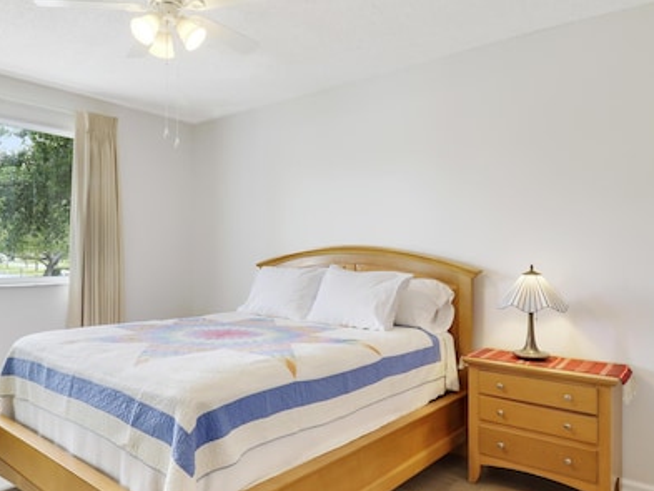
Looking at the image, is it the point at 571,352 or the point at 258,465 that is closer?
the point at 258,465

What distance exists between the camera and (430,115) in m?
3.63

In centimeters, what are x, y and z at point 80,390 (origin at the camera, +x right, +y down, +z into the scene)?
(-103, 61, 197)

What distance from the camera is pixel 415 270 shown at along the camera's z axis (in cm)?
359

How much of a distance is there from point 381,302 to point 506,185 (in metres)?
1.05

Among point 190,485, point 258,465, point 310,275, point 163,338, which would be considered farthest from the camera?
point 310,275

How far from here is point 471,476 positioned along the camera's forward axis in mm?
2909

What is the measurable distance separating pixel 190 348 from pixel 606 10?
283 centimetres

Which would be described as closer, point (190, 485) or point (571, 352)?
point (190, 485)

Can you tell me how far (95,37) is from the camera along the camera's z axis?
2.94 m

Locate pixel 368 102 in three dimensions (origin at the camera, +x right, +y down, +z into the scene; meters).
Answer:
(0.28, -1.06, 3.91)

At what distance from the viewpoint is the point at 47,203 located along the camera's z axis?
152 inches

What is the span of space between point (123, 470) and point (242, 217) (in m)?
3.12

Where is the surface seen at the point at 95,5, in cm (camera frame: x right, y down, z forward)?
(-101, -104, 211)

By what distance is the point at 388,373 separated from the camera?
2600mm

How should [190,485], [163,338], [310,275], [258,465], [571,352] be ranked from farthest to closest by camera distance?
[310,275]
[571,352]
[163,338]
[258,465]
[190,485]

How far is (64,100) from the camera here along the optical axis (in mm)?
3894

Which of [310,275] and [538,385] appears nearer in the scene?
[538,385]

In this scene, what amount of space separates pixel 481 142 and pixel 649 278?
119cm

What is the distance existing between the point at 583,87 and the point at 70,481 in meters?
3.28

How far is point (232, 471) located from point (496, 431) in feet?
5.51

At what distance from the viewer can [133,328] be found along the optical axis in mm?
2859

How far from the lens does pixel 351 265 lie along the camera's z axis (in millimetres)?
3855
